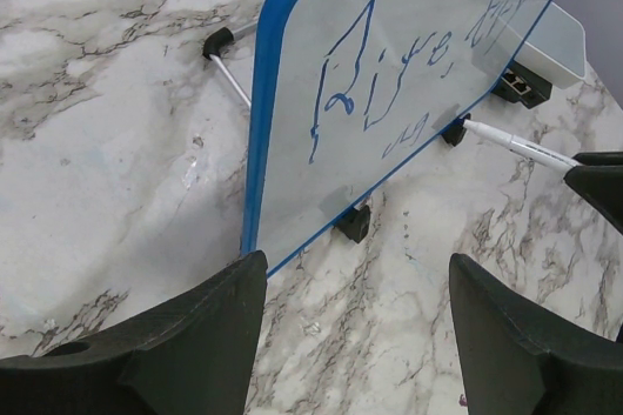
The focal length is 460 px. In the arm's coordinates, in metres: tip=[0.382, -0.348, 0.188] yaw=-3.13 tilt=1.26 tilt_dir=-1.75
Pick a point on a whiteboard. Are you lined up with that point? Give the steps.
Whiteboard: pixel (393, 24)
Spot straight below the gripper: (228, 312)
Gap right in the picture ≈ 0.007 m
Gap up in the picture ≈ 0.088 m
Picture right, in the arm's axes = (cos(yaw), sin(yaw)) = (cos(-3.13), sin(-3.13)) = (-1.000, -0.012)
Picture up, in the arm's axes = (-sin(yaw), cos(yaw)) = (0.012, -1.000)
Move = gap right × picture right + gap up × picture up = 0.007 × (-1.000, -0.012) + 0.088 × (0.012, -1.000) = (-0.006, -0.088) m
Target = tip + move = (0.382, -0.348) + (-0.006, -0.088) = (0.376, -0.436) m
Length of the move = √((-0.006)² + (-0.088)²) = 0.088 m
Lined up (within 0.02 m)? 0.088 ≥ 0.02, so no
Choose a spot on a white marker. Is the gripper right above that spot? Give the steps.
White marker: pixel (547, 158)
Spot straight below the gripper: (228, 312)
Gap right in the picture ≈ 0.142 m
Gap up in the picture ≈ 0.083 m
Picture right, in the arm's axes = (cos(yaw), sin(yaw)) = (cos(-3.13), sin(-3.13)) = (-1.000, -0.012)
Picture up, in the arm's axes = (-sin(yaw), cos(yaw)) = (0.012, -1.000)
Move = gap right × picture right + gap up × picture up = 0.142 × (-1.000, -0.012) + 0.083 × (0.012, -1.000) = (-0.141, -0.085) m
Target = tip + move = (0.382, -0.348) + (-0.141, -0.085) = (0.241, -0.433) m
Length of the move = √((-0.141)² + (-0.085)²) = 0.165 m
Lined up (within 0.02 m)? 0.165 ≥ 0.02, so no
